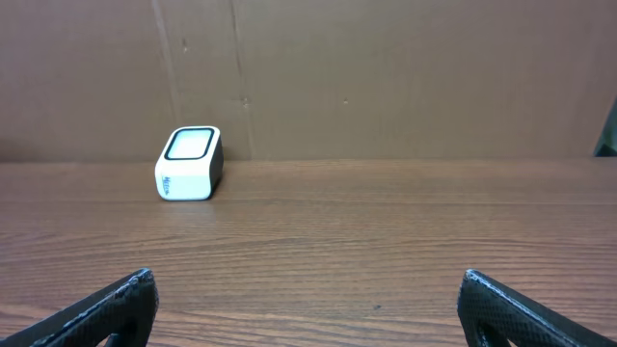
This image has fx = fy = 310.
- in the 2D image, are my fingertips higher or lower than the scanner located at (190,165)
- lower
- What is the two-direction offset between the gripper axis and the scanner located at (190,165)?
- 0.186 metres to the left, then 0.125 metres down
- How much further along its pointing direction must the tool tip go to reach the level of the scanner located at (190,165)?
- 0.384 metres
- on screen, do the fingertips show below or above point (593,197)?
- below
